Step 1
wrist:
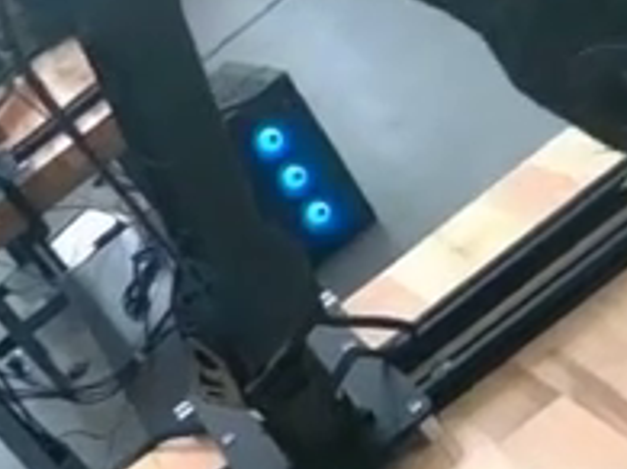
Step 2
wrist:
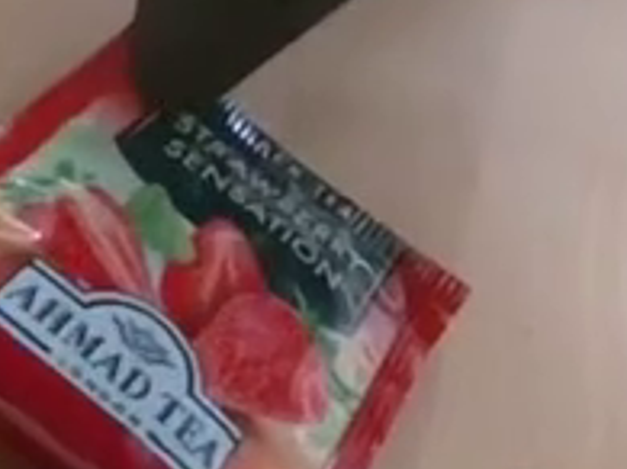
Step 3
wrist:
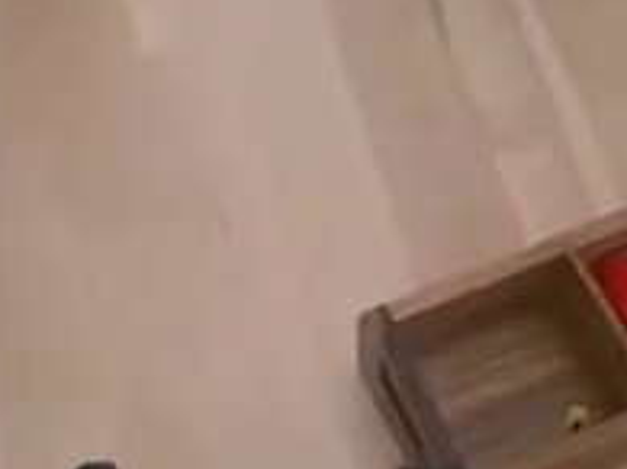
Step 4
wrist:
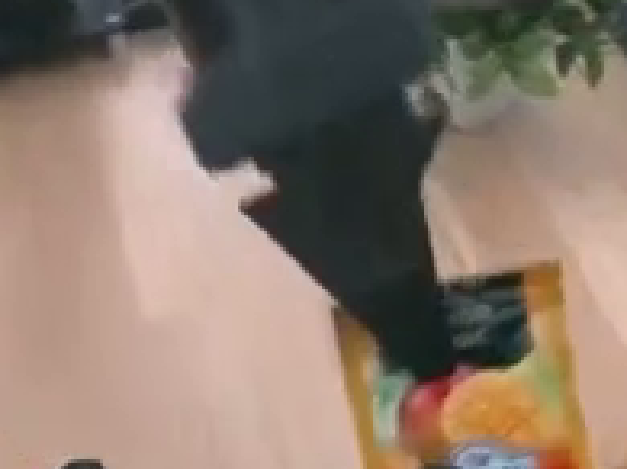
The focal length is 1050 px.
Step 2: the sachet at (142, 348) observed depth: 0.4 ft
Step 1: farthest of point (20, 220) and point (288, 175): point (288, 175)
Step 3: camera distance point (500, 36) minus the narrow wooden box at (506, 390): 0.3 ft
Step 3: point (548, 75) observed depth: 1.7 ft
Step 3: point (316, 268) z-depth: 1.5 ft
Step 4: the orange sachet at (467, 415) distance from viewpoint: 1.0 ft
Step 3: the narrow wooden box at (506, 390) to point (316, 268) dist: 0.3 ft
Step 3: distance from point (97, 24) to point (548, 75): 0.7 ft
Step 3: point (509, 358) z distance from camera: 1.4 ft
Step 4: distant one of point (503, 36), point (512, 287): point (503, 36)
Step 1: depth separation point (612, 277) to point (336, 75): 11.0 ft
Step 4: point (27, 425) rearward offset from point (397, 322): 0.7 ft
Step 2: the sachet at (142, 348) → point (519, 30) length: 0.4 ft
